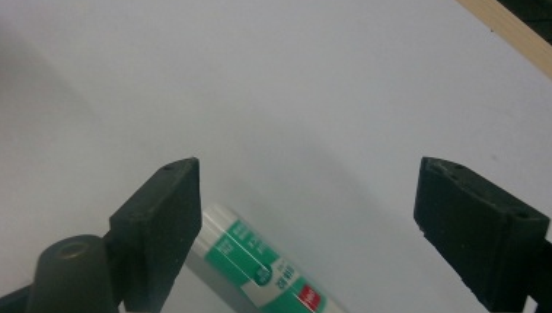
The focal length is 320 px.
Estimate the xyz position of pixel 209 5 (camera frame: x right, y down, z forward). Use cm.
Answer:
(-4.8, -10.8, 22.7)

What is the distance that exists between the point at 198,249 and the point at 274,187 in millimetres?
58

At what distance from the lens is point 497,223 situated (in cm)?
6.7

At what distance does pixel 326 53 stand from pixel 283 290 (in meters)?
0.17

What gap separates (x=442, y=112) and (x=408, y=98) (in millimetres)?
29

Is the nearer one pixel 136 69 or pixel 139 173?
pixel 139 173

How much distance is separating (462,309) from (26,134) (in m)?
0.26

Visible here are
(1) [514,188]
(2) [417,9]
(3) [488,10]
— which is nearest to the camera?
(1) [514,188]

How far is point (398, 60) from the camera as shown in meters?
0.25

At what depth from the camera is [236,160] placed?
0.608ft

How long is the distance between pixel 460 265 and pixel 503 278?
0.01 meters

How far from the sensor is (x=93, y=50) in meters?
0.19

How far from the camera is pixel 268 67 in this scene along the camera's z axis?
0.22 metres

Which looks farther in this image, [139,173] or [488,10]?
[488,10]

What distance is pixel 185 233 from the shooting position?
8.8 centimetres

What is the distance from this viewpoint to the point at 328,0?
25.7 centimetres

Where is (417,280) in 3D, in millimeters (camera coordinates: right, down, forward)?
(82, 72, 182)

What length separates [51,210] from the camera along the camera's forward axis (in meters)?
0.15

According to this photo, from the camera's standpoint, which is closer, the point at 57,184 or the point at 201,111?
the point at 57,184

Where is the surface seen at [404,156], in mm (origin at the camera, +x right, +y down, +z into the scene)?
(87, 0, 214)

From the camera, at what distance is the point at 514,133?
0.810 feet

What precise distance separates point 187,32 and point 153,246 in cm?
18.1

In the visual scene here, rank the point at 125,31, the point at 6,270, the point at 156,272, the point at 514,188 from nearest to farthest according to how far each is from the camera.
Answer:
the point at 156,272 → the point at 6,270 → the point at 125,31 → the point at 514,188
